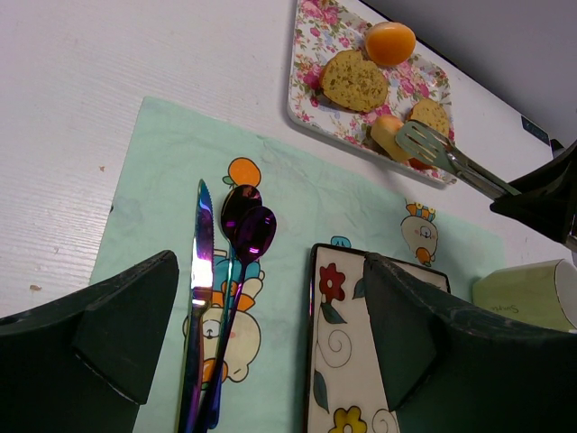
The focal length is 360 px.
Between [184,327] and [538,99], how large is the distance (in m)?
0.80

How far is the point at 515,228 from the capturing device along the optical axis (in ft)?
1.98

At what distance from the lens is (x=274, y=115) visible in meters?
0.40

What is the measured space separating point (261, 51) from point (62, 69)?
21.0 cm

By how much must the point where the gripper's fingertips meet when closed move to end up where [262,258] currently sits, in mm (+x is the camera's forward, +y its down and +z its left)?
(194, 21, 13)

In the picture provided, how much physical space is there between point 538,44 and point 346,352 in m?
0.62

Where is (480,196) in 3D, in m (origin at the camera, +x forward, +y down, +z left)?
(0.572, -0.039, -0.323)

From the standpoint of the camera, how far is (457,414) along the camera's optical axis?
2.86 inches

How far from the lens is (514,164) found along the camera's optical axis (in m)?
0.66

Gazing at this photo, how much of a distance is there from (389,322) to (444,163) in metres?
0.34

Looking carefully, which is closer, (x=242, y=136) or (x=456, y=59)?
(x=242, y=136)

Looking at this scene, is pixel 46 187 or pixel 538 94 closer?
pixel 46 187

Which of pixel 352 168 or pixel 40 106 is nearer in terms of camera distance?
pixel 40 106

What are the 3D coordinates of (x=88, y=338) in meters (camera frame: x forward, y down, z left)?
(0.082, 0.028, 0.045)

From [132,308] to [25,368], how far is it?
4.2cm

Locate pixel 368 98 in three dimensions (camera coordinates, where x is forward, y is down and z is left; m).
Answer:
(0.450, -0.154, -0.110)

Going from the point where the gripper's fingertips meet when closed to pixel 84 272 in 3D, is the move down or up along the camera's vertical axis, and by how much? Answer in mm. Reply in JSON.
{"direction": "down", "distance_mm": 23}

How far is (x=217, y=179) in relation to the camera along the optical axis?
1.119 ft

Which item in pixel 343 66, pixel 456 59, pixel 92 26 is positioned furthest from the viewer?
pixel 456 59

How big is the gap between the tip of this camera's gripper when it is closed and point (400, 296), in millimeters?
63

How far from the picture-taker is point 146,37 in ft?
1.12

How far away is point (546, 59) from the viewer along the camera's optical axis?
2.038ft

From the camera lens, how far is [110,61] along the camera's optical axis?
31.7 cm

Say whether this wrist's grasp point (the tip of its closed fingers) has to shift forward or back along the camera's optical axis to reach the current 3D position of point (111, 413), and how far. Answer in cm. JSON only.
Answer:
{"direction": "back", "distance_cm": 5.7}

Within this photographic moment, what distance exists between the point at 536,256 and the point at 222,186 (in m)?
0.58

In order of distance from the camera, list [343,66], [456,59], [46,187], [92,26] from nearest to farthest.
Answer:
[46,187] < [92,26] < [343,66] < [456,59]

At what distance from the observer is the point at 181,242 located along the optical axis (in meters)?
0.31
